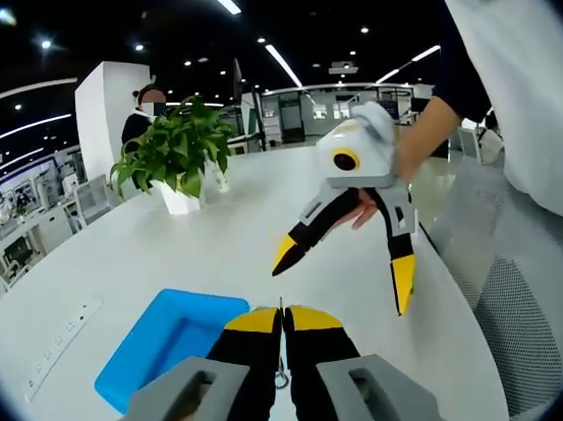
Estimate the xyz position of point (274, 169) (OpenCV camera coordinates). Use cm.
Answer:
(-3.4, -19.7, 101.5)

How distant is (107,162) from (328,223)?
3.327 meters

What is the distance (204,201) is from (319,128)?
551.4 cm

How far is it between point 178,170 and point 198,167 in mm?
54

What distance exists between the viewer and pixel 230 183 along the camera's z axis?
2.904 feet

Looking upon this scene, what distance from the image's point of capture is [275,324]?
89mm

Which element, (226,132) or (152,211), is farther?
(152,211)

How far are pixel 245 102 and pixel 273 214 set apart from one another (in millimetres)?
1620

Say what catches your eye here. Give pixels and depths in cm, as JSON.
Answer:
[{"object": "potted plant", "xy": [176, 153], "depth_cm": 49.4}, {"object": "washer", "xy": [282, 378], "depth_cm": 16.2}]

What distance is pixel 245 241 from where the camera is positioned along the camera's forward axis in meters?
0.425

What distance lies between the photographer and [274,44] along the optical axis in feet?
10.698

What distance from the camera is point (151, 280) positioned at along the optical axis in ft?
1.076

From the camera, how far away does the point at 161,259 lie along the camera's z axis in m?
0.391

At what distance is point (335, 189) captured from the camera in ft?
0.794

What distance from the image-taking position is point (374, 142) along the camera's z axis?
0.181m

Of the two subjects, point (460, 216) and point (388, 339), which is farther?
point (460, 216)

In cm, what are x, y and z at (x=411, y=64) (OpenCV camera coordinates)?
(333.2, -373.5, 379.4)

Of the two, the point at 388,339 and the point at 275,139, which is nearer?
the point at 388,339
